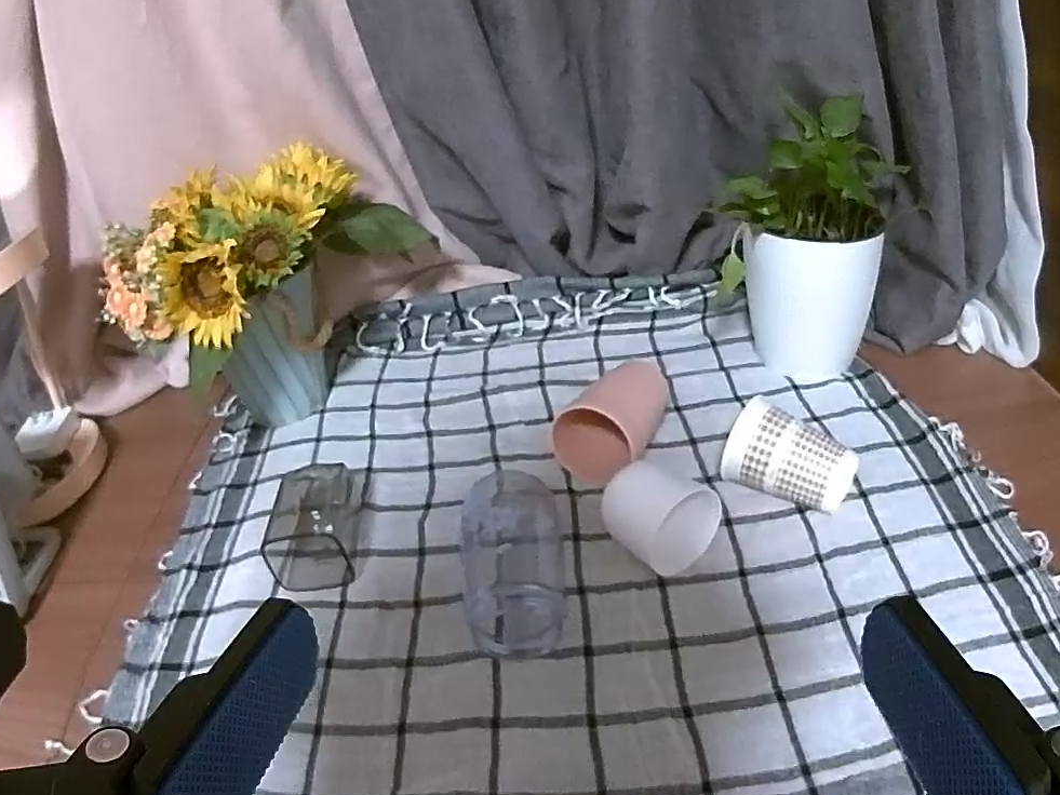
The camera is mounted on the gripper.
If the photo were flipped horizontally, which side would the sunflower pot seen at (277, 361) be on, right or left?
right

Which half of the frame is the better place to drop a tool that must not touch the part of the sunflower pot seen at (277, 361), left or right?
right

With the photo rotated by two full turns, is the pink cup seen at (609, 419) to the left or right of the patterned paper cup seen at (788, 452)?
left

